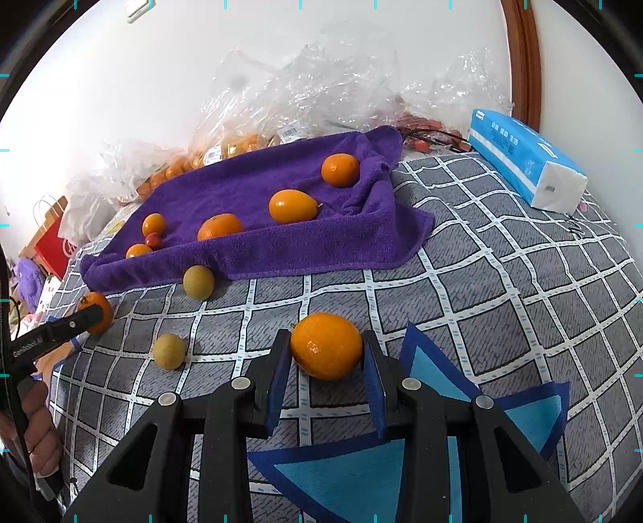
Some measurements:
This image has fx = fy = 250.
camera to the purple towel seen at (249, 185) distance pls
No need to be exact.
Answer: 12 in
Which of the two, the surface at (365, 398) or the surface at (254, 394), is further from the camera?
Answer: The surface at (365, 398)
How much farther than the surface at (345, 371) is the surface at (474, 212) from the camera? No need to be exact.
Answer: 3 in
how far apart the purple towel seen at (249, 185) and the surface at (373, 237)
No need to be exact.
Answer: 8 in
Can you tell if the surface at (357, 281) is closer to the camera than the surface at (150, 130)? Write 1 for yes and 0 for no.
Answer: 1
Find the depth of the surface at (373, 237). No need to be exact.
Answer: 6 in
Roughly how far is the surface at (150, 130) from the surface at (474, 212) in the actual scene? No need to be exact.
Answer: 27 in
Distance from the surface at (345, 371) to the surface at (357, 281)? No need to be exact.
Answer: 3 in
